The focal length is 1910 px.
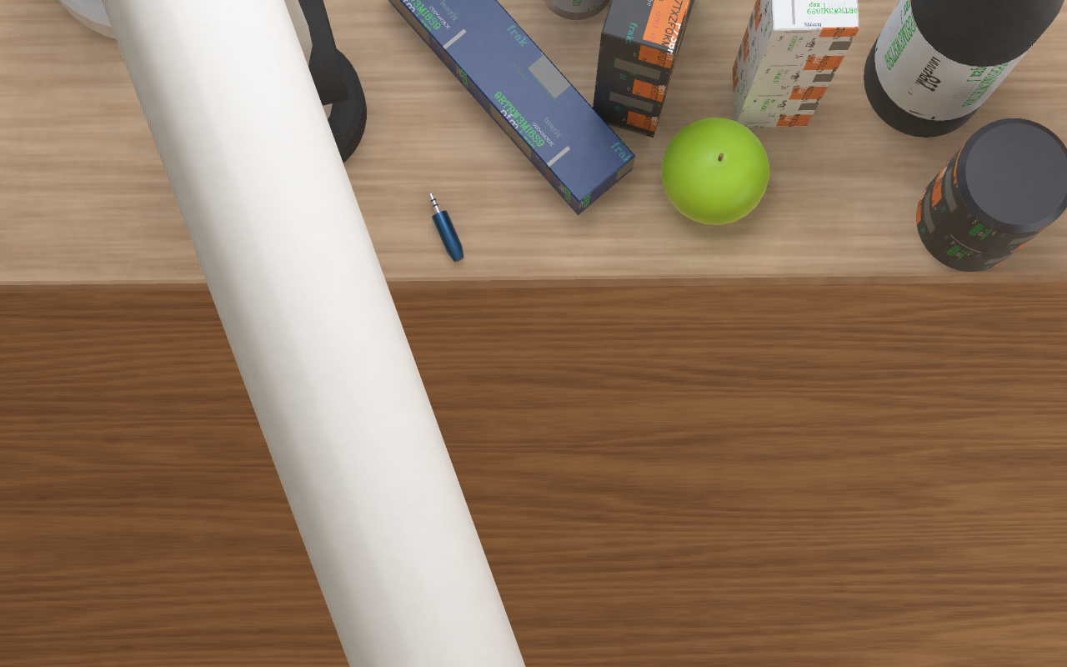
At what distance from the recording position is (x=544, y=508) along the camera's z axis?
2.042 m

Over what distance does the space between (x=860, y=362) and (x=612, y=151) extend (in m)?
0.980

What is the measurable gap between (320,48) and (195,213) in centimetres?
50.4

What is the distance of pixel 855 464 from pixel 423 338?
19.16 inches

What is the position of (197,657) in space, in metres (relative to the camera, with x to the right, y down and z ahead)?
(-0.355, 0.343, 2.018)

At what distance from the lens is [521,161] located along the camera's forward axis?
1.184 m

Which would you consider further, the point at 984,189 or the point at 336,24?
the point at 336,24

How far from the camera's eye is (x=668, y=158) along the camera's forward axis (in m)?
1.139

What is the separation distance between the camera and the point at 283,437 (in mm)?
557

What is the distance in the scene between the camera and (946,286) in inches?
81.88

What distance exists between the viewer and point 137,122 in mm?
1187

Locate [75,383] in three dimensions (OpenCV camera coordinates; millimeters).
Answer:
(-496, 55, 2063)

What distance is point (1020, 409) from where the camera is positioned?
6.755ft

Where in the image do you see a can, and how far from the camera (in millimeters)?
[994,195], 1055 millimeters

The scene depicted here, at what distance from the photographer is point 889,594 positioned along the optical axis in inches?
79.85

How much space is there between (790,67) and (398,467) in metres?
0.569

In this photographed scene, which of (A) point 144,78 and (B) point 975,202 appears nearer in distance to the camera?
(A) point 144,78

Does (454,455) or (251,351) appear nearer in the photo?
(251,351)
